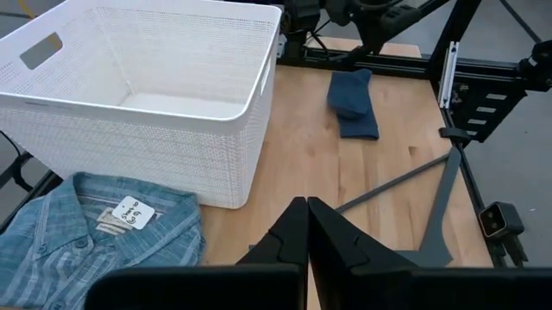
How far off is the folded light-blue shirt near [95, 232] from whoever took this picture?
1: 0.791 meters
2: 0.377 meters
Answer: 2
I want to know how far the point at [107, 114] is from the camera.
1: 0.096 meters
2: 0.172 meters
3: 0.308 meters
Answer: 3
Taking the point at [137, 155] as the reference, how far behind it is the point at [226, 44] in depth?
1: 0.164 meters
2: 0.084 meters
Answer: 1
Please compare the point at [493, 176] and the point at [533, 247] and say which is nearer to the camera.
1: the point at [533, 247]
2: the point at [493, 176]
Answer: 1
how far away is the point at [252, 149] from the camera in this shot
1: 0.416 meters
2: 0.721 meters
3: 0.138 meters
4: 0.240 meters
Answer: 1
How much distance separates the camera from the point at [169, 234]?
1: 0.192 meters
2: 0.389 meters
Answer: 2
